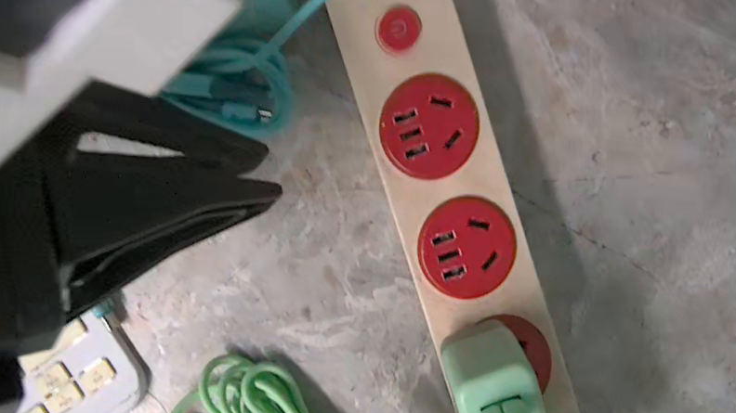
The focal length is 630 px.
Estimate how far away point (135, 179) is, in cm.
15.8
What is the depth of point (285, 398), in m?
0.262
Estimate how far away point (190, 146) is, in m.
0.181
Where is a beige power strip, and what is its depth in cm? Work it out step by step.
Location: (399, 28)
Endpoints: (416, 286), (529, 250)
Span in the image = sqrt((529 - 416)^2 + (286 - 250)^2) = 119 px
Actual span: about 4.5 cm
Depth = focal length * actual span / span in the image = 630 * 4.5 / 119 = 23.8 cm
